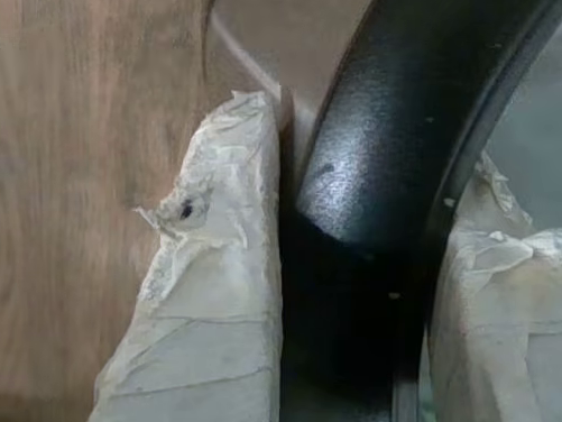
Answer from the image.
The spot at (25,196) appears at a camera distance of 0.432 m.
The spot at (154,106) sits 0.422 m from the camera.
The z-distance from the camera to the spot at (137,110) is 0.422 m.
A straight line from the spot at (154,106) to the spot at (102,287) would be 0.120 m long.
The spot at (102,287) sits 0.456 m from the camera.
The camera sees the spot at (51,131) at a depth of 0.421 m.
Relative to the camera, the spot at (2,171) sits at a depth of 0.426 m.
